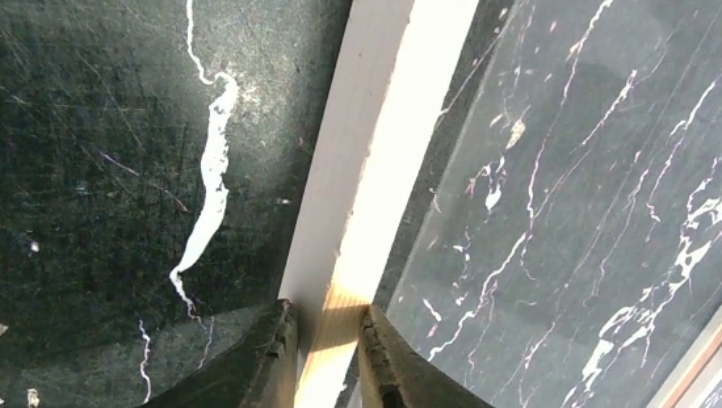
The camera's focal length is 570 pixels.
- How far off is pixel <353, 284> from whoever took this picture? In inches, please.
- around 5.4 in
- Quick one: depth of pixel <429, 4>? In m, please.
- around 0.112 m
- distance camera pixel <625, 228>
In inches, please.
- around 9.4 in
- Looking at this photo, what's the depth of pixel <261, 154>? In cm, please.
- around 12.8 cm
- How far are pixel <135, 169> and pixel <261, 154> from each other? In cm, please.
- around 2.8 cm
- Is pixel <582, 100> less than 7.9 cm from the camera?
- no
